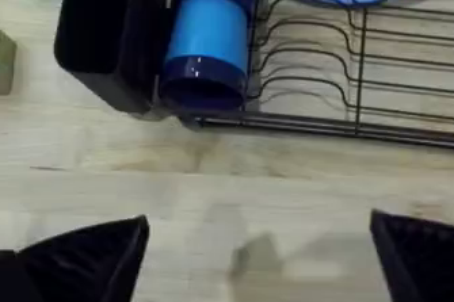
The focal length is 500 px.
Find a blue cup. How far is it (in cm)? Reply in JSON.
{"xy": [206, 69], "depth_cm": 40.5}
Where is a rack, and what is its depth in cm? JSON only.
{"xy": [446, 67], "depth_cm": 49.6}
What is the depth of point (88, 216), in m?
0.481
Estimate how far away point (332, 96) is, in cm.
49.4
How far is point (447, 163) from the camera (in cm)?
47.6
